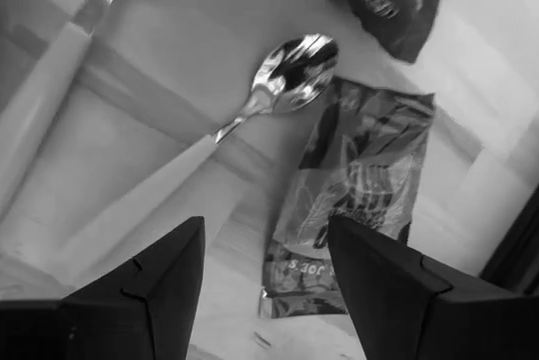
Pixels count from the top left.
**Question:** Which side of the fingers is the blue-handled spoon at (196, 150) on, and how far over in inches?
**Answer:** left: 1.3

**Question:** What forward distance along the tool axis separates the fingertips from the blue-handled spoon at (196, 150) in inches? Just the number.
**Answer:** 1.9

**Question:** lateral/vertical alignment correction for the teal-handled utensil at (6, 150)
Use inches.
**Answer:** left: 4.0 / up: 0.9

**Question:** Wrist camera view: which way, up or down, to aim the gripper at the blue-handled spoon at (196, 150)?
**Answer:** up

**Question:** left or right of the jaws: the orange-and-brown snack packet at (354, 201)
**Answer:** right

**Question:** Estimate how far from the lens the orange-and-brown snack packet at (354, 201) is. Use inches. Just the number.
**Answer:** 6.0

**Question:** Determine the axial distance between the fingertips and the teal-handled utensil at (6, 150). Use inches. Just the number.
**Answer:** 1.0

